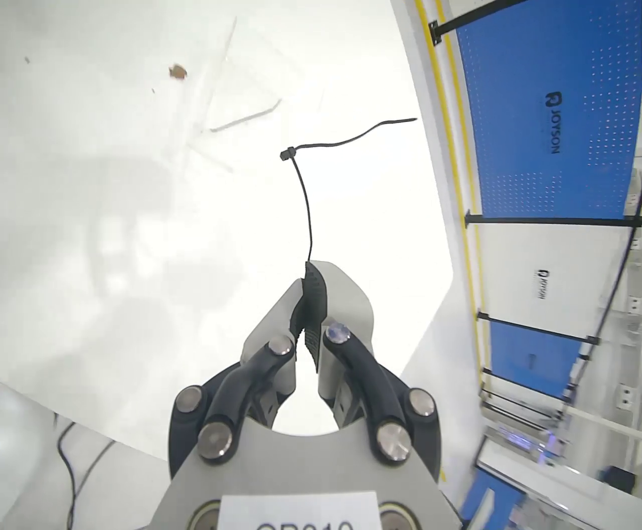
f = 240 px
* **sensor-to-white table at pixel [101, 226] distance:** 172 millimetres
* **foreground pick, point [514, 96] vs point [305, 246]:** Point [305, 246]
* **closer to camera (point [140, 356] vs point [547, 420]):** Point [140, 356]
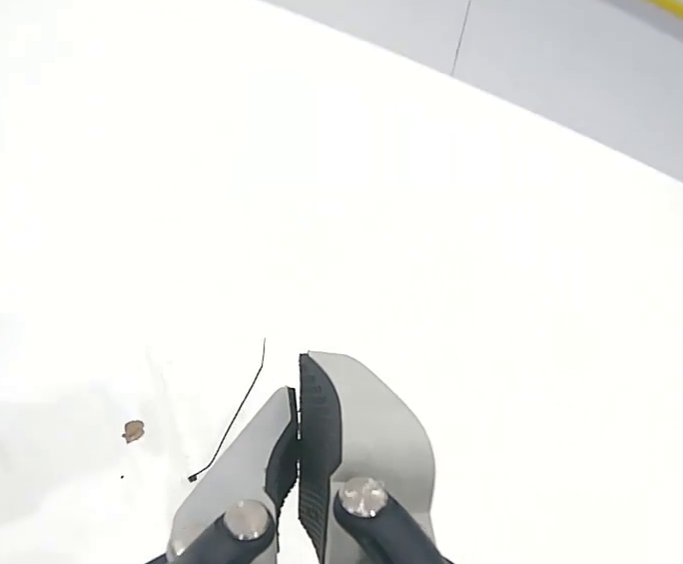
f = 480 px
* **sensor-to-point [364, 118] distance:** 402 millimetres
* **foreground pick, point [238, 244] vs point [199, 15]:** Point [238, 244]
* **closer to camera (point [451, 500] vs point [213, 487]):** Point [213, 487]
